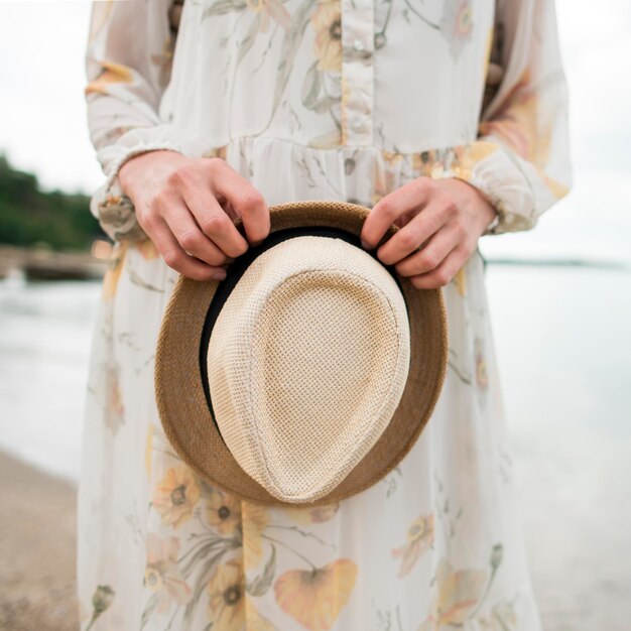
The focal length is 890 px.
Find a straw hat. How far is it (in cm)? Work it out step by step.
Pixel: (300, 361)
Opposite edges: (204, 479), (397, 228)
Span in the image = √((397 − 204)² + (479 − 228)²) = 317 px
Actual span ≈ 24.9 cm
Distance = focal length × actual span / span in the image = 890 × 24.9 / 317 = 69.9 cm
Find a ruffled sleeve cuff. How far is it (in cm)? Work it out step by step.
Pixel: (113, 161)
Opposite edges: (101, 227), (165, 124)
Span in the image = √((165 − 101)² + (227 − 124)²) = 121 px
Actual span ≈ 11.0 cm
Distance = focal length × actual span / span in the image = 890 × 11.0 / 121 = 80.9 cm
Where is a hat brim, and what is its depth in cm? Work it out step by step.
Pixel: (191, 391)
Opposite edges: (157, 403), (445, 337)
Span in the image = √((445 − 157)² + (403 − 337)²) = 295 px
Actual span ≈ 25.0 cm
Distance = focal length × actual span / span in the image = 890 × 25.0 / 295 = 75.4 cm
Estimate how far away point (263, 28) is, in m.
0.783
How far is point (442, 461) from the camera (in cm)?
84.4
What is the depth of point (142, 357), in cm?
83.1
